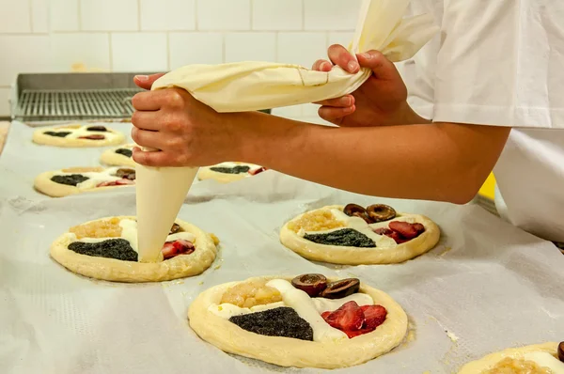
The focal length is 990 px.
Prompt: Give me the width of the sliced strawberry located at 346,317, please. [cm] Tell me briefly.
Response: Maybe 2.0 cm.

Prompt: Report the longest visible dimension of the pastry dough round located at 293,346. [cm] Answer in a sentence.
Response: I'd guess 15.8 cm.

